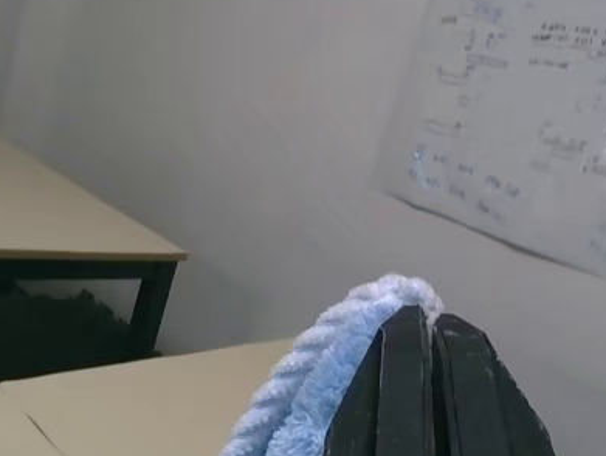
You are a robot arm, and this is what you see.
I'd like to know how much farther the spot at (230, 267) is than the spot at (506, 224) from where the camera is. Report lengths in feet.

1.6

which of the spot at (6, 28) and the spot at (399, 86) does the camera see from farther away

spot at (6, 28)

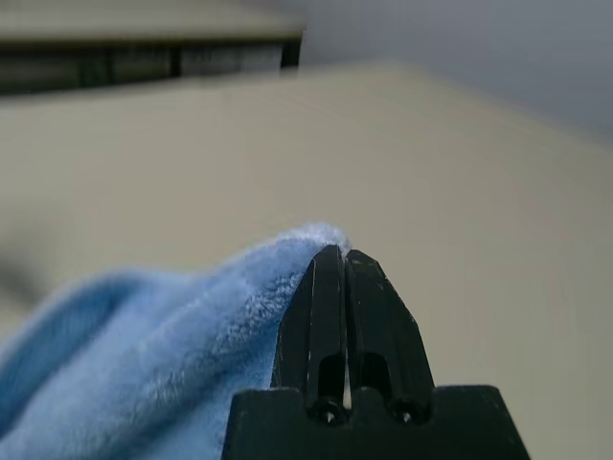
I'd like to know how much farther the spot at (502, 80) is than the spot at (332, 148) from where the camera is. Report lengths in feet.

1.6

which of the spot at (255, 404) and the spot at (232, 157) does the camera see from farther away

spot at (232, 157)

